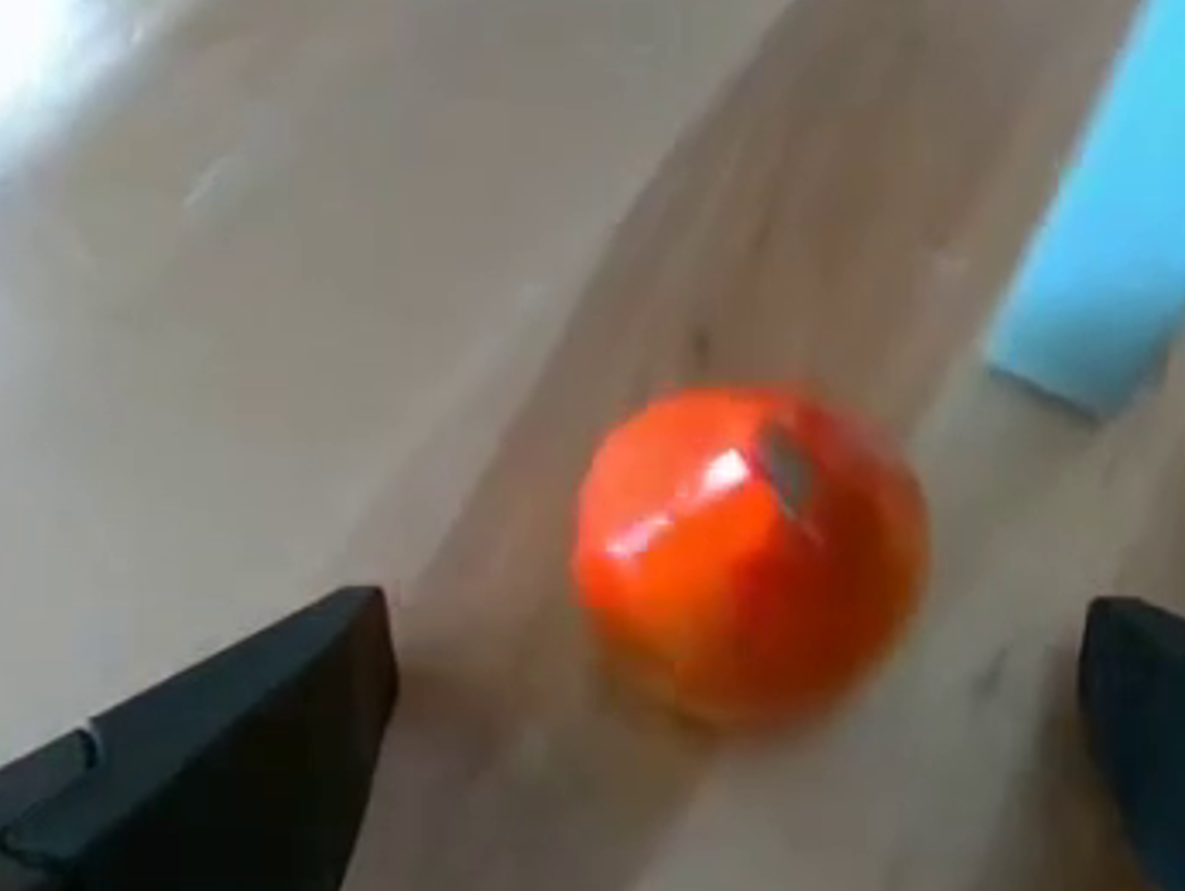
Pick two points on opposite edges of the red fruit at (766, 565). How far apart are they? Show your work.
Actual size ≈ 3.0 cm
Opposite edges: (587, 476), (899, 632)
Size in pixels = √((899 − 587)² + (632 − 476)²) = 349 px
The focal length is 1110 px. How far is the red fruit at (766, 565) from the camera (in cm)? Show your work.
Depth = focal length × actual size ÷ size in pixels = 1110 × 3.0 ÷ 349 = 9.5 cm
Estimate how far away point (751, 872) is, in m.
0.098
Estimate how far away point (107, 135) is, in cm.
13.7
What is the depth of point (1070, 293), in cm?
11.0
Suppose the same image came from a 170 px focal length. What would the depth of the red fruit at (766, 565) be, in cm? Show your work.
Depth = focal length × actual size ÷ size in pixels = 170 × 3.0 ÷ 349 = 1.5 cm
